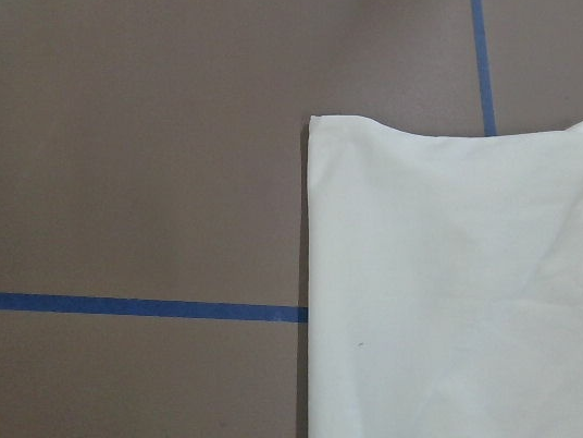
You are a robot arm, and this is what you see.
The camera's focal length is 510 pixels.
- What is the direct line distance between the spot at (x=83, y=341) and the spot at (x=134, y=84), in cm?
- 17.6 cm
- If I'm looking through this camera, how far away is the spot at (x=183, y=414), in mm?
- 299 mm
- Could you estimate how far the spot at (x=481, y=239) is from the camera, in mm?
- 370 mm
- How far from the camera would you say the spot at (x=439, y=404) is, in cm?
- 32.9 cm
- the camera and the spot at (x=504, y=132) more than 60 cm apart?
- No
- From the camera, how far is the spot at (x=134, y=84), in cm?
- 35.2 cm
